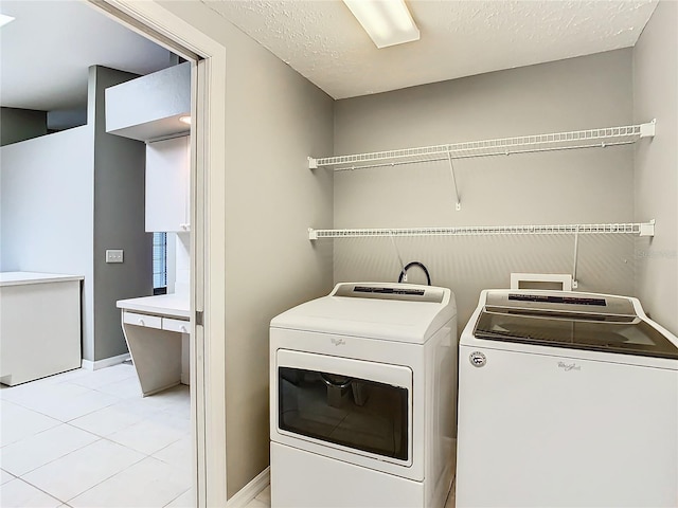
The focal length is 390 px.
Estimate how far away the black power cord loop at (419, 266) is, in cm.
247.1
